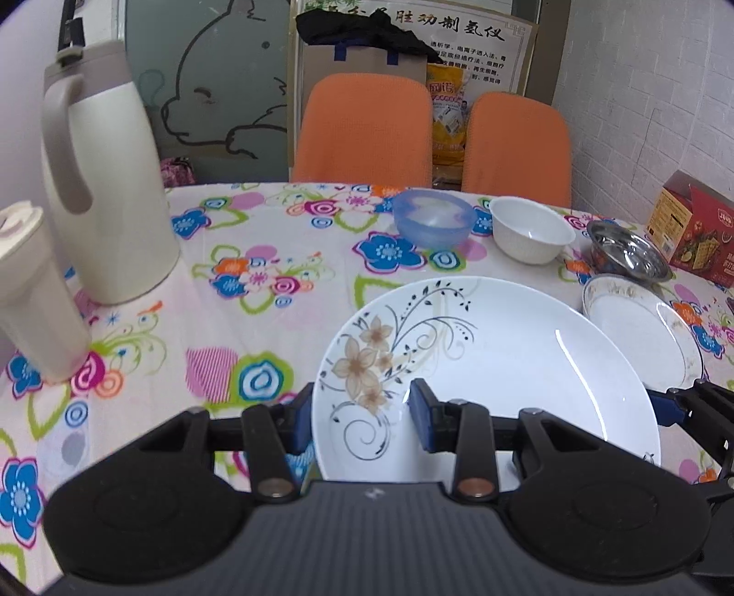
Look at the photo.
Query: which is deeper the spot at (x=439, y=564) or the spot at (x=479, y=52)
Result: The spot at (x=479, y=52)
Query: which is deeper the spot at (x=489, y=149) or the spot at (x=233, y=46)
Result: The spot at (x=233, y=46)
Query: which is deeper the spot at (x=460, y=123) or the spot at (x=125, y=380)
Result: The spot at (x=460, y=123)
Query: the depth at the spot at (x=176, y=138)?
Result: Roughly 123.0 centimetres
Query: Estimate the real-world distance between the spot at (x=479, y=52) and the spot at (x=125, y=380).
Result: Roughly 145.1 centimetres
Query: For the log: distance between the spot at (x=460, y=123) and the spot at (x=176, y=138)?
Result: Roughly 124.1 centimetres
